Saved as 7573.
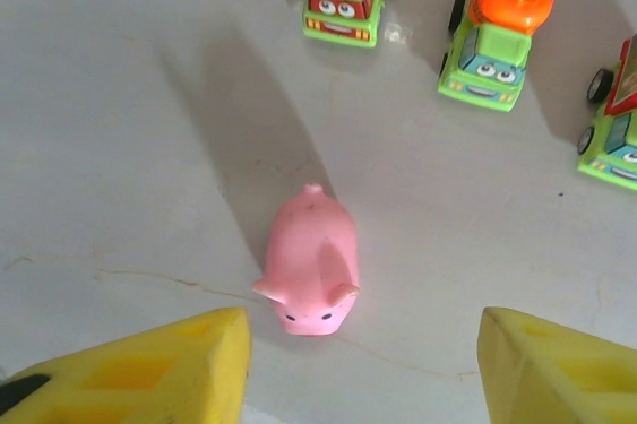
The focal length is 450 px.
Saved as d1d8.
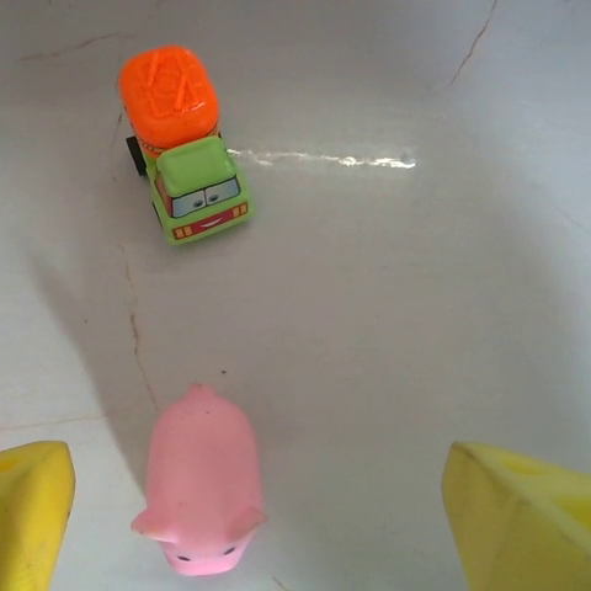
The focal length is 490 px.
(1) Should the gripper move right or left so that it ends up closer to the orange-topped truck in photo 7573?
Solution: Right
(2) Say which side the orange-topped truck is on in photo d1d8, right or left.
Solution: Left
